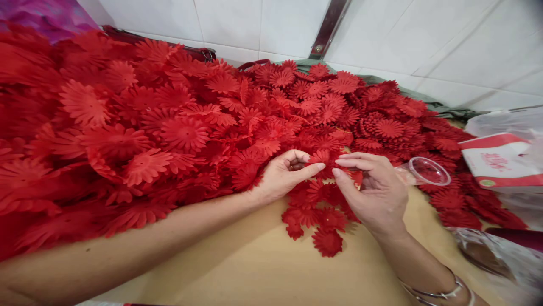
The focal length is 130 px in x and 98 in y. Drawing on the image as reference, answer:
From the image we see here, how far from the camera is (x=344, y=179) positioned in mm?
185

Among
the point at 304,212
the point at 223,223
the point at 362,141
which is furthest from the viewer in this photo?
the point at 362,141

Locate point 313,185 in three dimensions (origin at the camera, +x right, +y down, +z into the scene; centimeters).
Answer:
(6.4, 6.1, 19.8)

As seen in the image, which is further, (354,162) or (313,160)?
(313,160)

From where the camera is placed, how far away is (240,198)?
18.3 cm

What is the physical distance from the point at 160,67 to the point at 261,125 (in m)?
0.168

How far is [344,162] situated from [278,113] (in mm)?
181

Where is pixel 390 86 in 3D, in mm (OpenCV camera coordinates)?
(304, -229, 336)

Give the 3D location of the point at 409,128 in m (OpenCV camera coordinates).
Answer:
(0.310, -0.076, 0.295)

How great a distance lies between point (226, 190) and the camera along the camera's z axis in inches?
7.73

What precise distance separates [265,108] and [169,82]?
5.93 inches

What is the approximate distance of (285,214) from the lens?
0.713 ft

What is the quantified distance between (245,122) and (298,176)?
0.492ft

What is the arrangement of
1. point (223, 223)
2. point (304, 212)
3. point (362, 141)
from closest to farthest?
point (223, 223) → point (304, 212) → point (362, 141)

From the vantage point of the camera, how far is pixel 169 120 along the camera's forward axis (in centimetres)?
16.8

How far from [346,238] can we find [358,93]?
1.390ft

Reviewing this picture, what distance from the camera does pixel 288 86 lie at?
1.011 feet

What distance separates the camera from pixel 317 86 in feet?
0.999

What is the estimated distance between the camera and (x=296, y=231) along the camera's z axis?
19.7cm

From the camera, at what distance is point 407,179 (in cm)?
28.9

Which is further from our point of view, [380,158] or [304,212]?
[304,212]

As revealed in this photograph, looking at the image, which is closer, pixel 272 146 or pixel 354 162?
pixel 354 162

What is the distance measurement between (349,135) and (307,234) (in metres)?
0.283
